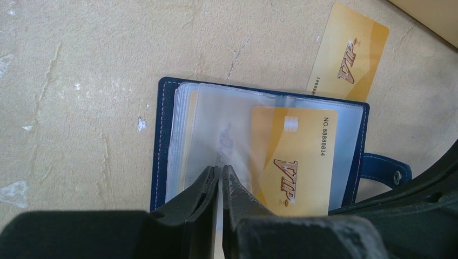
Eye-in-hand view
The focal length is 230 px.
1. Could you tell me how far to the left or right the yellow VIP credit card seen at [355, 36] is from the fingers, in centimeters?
Right 10.2 cm.
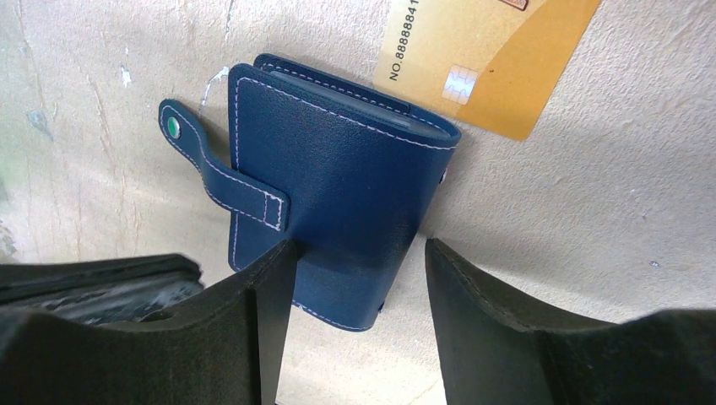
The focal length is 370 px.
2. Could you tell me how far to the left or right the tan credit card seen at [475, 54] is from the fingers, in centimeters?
Right 3.5 cm.
